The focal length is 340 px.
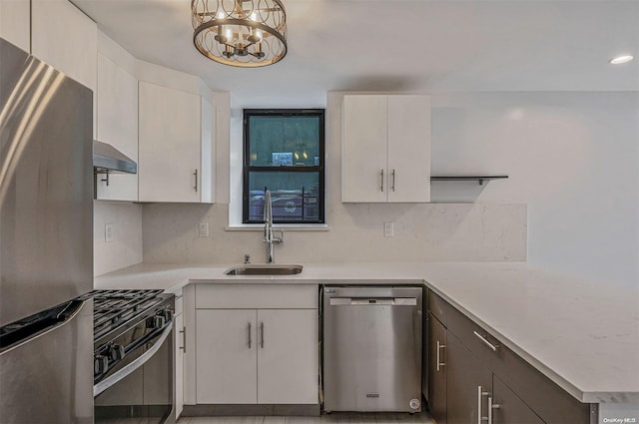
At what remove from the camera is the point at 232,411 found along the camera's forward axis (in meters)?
2.17

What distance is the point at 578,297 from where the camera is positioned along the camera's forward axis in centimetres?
159

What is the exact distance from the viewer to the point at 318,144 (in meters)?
3.22

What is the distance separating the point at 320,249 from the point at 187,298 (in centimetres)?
110

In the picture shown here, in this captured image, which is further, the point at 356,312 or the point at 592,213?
the point at 592,213

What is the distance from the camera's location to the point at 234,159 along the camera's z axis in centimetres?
308

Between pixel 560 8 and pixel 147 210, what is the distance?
295 cm

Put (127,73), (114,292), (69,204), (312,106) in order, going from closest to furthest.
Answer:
(69,204) < (114,292) < (127,73) < (312,106)

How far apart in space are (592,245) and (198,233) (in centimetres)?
325

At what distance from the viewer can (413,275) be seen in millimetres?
2191

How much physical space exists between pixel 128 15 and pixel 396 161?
1.82 meters

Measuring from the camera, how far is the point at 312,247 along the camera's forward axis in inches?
111

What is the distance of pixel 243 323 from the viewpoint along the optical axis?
2139mm

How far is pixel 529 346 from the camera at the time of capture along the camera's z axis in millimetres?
1032

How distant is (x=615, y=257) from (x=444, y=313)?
2.10 meters

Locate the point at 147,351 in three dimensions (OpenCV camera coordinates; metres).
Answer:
(-0.72, 0.59, 1.45)

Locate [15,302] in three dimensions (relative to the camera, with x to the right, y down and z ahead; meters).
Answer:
(-0.51, 0.15, 0.58)

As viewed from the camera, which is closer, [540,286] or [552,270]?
[540,286]

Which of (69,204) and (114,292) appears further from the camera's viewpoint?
(114,292)

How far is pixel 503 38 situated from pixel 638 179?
77.4 inches

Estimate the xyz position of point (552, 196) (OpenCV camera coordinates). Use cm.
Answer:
(193, -13, 285)

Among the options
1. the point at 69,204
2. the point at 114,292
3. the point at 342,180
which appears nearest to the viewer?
the point at 69,204

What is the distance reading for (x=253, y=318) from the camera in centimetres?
214
